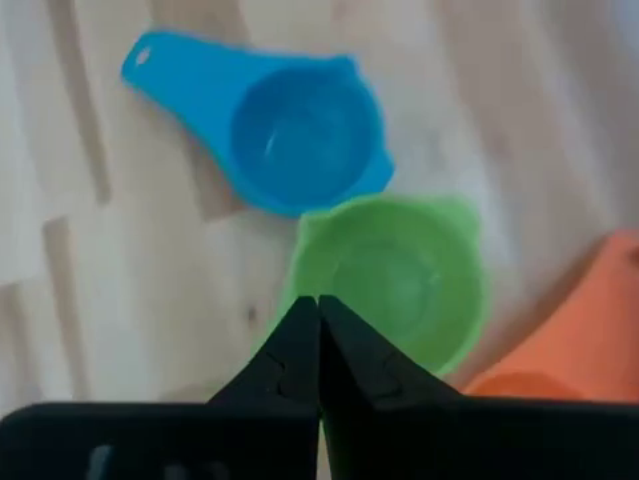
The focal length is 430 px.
Along the tool's pointing axis, how far past the tip is the orange cup located at (590, 355)?
A. 2 cm B. 4 cm
Answer: B
Along the tool's pointing axis, how far past the tip is the light blue cup located at (280, 111)?
A. 11 cm B. 5 cm
Answer: A
gripper to the orange cup located at (590, 355): go left or go right?
A. right B. left
Answer: A
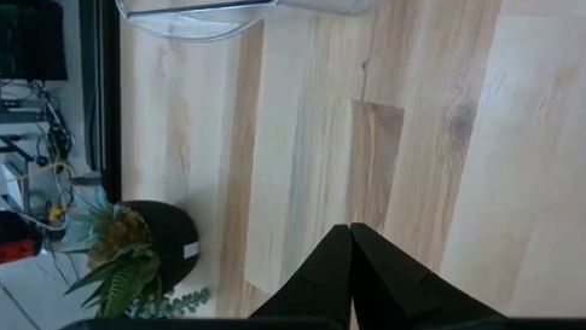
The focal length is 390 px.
Along the tool's pointing axis, how far past the tip is the small potted plant?
A. 44 cm B. 21 cm
Answer: B
gripper to the small potted plant: go left or go right?
A. right B. left
Answer: B
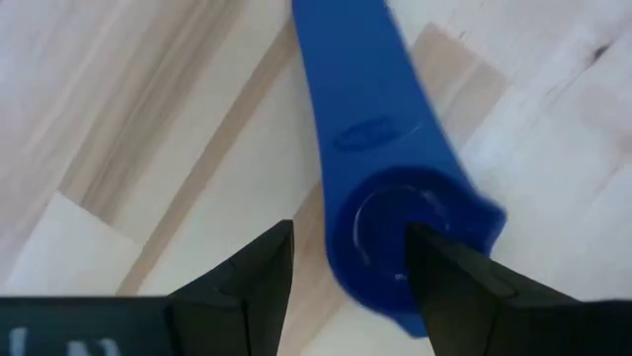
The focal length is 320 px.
gripper to the dark blue top handle: go left or go right?
A. right B. left
Answer: A
